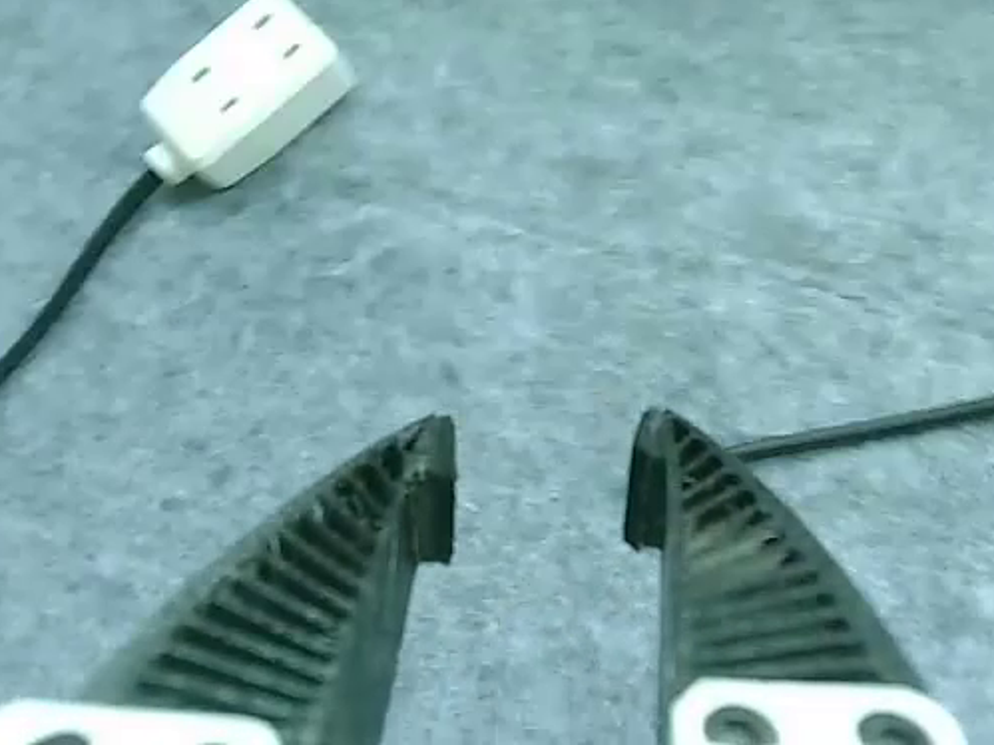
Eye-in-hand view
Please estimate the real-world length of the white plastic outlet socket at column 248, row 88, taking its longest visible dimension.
It measures roughly 5.7 centimeters.
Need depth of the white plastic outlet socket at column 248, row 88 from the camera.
The depth is 22.8 centimeters.
